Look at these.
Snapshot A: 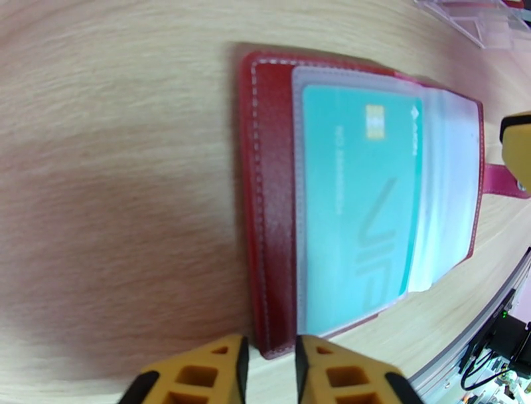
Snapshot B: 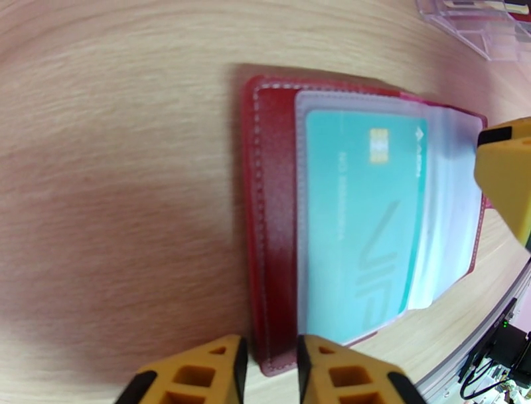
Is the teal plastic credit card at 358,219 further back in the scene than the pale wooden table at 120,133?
yep

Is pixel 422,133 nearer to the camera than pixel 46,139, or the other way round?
Closer: pixel 46,139

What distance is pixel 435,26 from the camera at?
Around 9.8 cm.

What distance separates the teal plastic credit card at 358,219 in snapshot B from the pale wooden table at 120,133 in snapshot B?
Just about 7.5 cm.

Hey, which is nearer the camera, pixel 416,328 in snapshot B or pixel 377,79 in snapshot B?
Pixel 377,79 in snapshot B sits closer.

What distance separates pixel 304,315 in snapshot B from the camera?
Somewhere near 9.0 cm.

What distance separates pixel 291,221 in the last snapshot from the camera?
I'd say 8.0 cm.

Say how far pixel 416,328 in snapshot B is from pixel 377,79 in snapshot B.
~14.3 cm

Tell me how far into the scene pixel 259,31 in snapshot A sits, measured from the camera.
About 7.1 cm.

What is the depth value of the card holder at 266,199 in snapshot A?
Estimated at 7.7 cm.

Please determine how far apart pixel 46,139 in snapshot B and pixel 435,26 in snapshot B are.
About 16.9 cm apart.

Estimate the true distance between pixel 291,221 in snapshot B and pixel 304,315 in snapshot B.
approx 3.5 cm

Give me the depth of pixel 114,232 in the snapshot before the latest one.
Somewhere near 6.8 cm.

